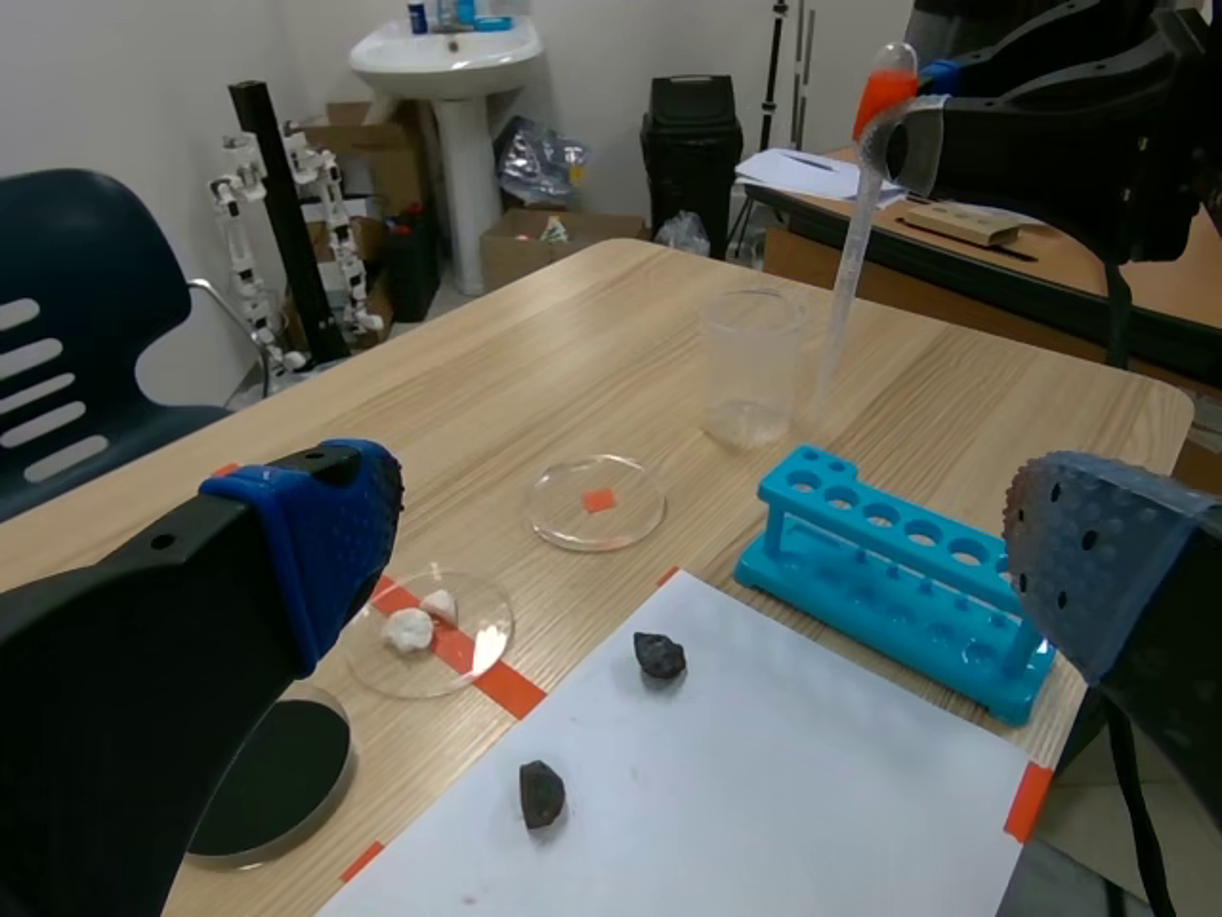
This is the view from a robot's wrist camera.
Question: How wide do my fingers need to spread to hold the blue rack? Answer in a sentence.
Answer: The blue rack is roughly 3.0 inches across.

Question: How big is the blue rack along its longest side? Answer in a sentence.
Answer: At full length, the blue rack measures close to 6.3 inches.

